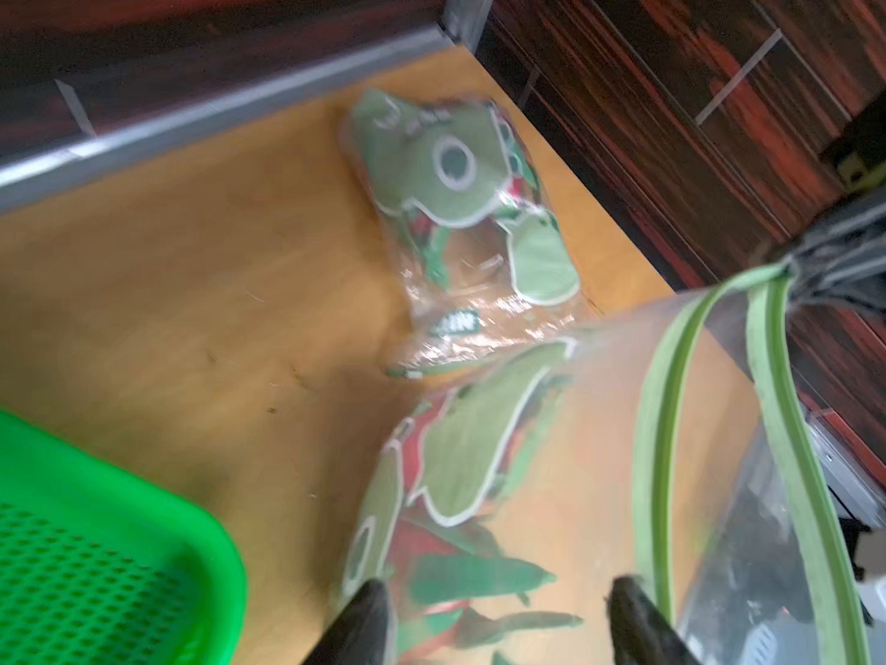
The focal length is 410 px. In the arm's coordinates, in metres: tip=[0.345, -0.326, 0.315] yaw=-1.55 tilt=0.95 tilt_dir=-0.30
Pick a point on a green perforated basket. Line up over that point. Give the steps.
Green perforated basket: at (72, 583)
Spot straight below the gripper: (350, 568)
Offset right in the picture ~ -0.181 m
Offset up in the picture ~ -0.007 m
Picture right, in the arm's axes = (cos(yaw), sin(yaw)) = (cos(-1.55), sin(-1.55)) = (0.021, -1.000)
Picture up, in the arm's axes = (-sin(yaw), cos(yaw)) = (1.000, 0.021)
Move = offset right * picture right + offset up * picture up = -0.181 * (0.021, -1.000) + (-0.007) * (1.000, 0.021) = (-0.011, 0.181) m
New position = tip + move = (0.345, -0.326) + (-0.011, 0.181) = (0.334, -0.145) m
Length of the move = sqrt((-0.011)**2 + 0.181**2) = 0.181 m
Lined up before the move (within 0.02 m)? 0.181 >= 0.02, so no
